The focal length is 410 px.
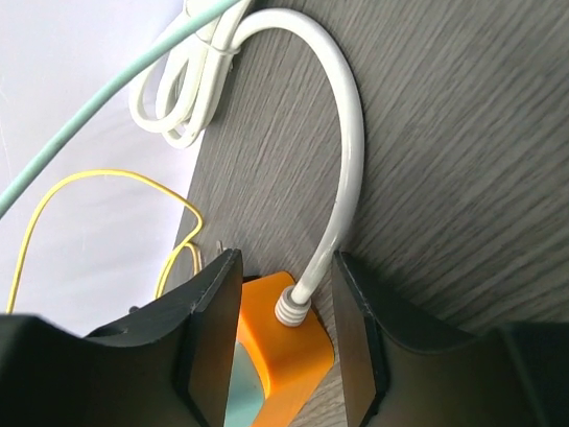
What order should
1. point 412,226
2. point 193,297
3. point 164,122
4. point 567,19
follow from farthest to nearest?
1. point 164,122
2. point 412,226
3. point 193,297
4. point 567,19

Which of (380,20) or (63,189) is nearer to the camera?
(380,20)

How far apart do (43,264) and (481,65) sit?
34.8cm

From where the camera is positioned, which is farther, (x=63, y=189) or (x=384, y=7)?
(x=63, y=189)

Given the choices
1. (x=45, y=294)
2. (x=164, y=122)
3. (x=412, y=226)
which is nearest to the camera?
(x=412, y=226)

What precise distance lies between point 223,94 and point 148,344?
17.9 cm

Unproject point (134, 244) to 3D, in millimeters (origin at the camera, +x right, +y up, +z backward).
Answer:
(-132, -27, -361)

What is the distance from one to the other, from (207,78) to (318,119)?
72 millimetres

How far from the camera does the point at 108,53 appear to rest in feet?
0.666

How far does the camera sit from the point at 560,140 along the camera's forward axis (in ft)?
0.268

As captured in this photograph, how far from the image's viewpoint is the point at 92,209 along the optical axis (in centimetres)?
29.9

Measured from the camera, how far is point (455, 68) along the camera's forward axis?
0.099m

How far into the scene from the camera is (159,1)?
0.627ft

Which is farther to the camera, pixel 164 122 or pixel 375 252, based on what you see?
pixel 164 122

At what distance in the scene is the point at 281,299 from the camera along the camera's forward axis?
164 mm

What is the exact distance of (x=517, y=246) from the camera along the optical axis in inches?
3.67

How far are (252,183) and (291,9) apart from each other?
83 mm

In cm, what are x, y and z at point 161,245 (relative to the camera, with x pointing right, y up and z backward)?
(-11.4, -3.0, -38.0)

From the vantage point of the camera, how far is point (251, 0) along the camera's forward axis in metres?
0.162

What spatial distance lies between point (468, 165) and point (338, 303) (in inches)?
2.21

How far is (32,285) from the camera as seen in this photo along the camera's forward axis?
0.352 meters

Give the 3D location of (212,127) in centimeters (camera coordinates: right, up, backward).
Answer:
(-4.2, 5.0, -23.9)

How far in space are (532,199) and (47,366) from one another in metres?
0.093
